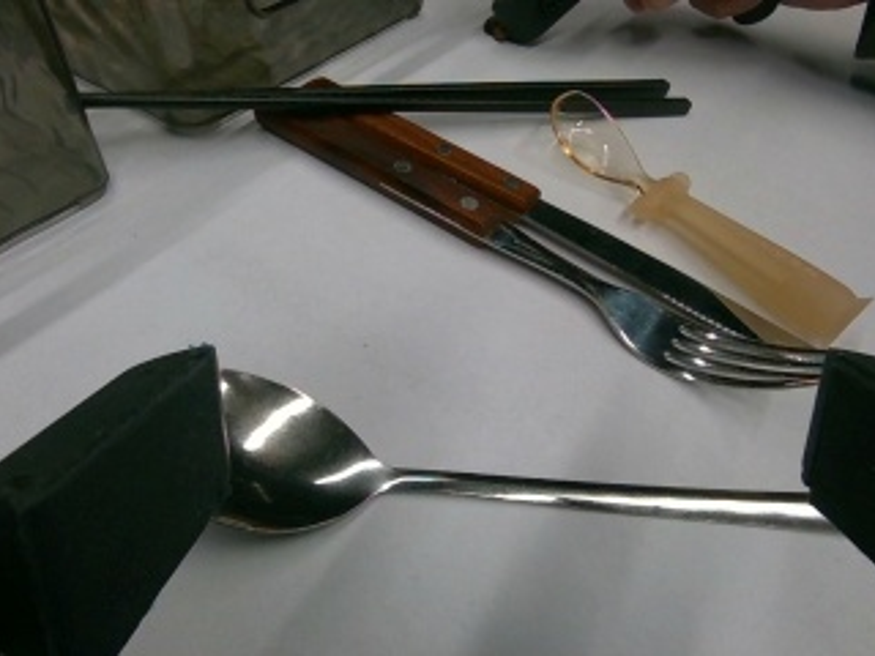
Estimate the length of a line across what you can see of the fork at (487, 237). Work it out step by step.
Real span ≈ 18.9 cm
Endpoints: (269, 130), (795, 388)
Span in the image = √((795 − 269)² + (388 − 130)²) = 586 px
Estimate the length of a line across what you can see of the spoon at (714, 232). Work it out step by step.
Real span ≈ 13.0 cm
Endpoints: (552, 112), (843, 327)
Span in the image = √((843 − 552)² + (327 − 112)²) = 362 px
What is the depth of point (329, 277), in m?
0.178
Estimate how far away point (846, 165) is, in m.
0.262
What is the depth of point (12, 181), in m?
0.159
